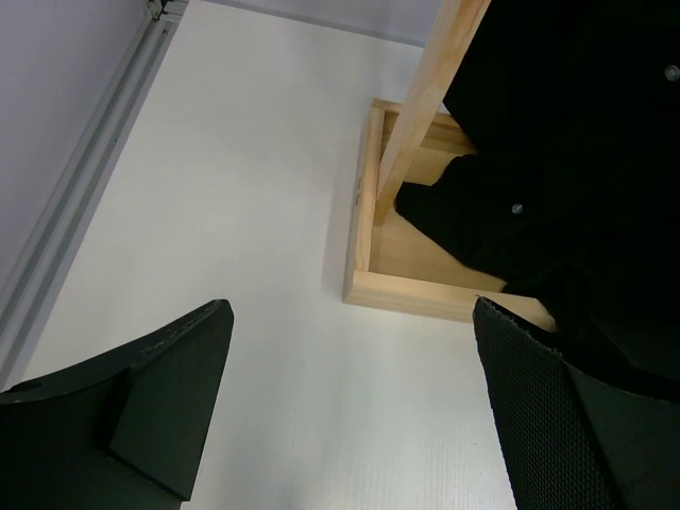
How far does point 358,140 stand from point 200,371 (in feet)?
1.434

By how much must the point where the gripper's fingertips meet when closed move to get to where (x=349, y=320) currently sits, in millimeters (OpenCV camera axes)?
(3, 45, 262)

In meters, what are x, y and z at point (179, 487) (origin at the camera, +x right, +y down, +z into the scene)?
(-0.043, 0.060, 0.107)

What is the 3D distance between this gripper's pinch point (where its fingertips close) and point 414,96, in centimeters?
22.2

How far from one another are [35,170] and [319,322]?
33.1 cm

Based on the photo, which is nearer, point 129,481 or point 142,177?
point 129,481

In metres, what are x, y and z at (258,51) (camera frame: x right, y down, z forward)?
(-0.118, -0.277, 0.559)

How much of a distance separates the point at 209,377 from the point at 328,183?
373 millimetres

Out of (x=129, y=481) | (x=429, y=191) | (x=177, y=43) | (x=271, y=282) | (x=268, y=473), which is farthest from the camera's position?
(x=177, y=43)

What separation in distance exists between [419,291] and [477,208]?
0.144 meters

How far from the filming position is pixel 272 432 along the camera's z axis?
356mm

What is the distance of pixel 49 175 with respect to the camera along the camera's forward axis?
1.456 feet

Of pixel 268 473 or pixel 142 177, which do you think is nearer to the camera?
pixel 268 473

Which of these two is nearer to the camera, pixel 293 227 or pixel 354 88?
pixel 293 227

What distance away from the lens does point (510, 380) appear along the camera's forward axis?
0.373 ft

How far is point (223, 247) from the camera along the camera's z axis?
42.5 cm

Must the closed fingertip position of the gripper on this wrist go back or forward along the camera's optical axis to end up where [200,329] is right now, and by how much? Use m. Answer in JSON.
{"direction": "back", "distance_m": 0.028}

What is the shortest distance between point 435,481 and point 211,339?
12.19 inches

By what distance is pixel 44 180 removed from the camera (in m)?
0.437

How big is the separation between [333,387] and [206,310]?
27.2 centimetres

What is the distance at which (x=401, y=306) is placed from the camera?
0.407 meters

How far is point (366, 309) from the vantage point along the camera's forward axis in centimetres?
41.8

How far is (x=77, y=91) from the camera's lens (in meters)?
0.468

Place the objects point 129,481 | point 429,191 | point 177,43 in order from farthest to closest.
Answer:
point 177,43 > point 429,191 > point 129,481

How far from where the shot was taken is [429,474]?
1.183 feet

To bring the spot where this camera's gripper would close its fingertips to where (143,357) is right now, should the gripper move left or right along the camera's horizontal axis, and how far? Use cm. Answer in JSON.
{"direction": "left", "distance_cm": 4.6}

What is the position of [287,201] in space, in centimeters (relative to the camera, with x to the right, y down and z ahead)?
(-6.4, -6.0, 46.1)
